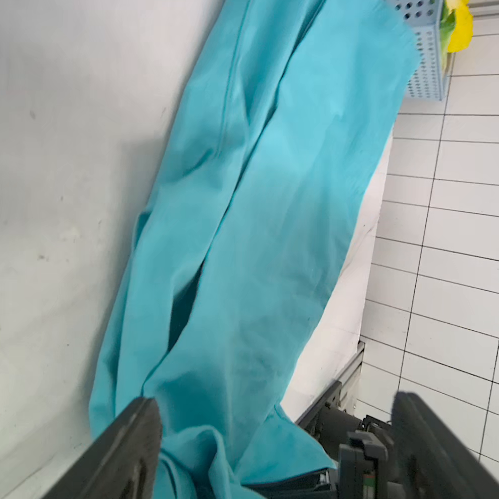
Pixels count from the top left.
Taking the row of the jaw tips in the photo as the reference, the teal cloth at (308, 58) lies above it.
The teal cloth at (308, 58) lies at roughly 263 mm from the camera.
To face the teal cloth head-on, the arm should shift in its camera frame up.
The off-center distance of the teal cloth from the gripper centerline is 38 mm right.
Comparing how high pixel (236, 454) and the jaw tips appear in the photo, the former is lower.
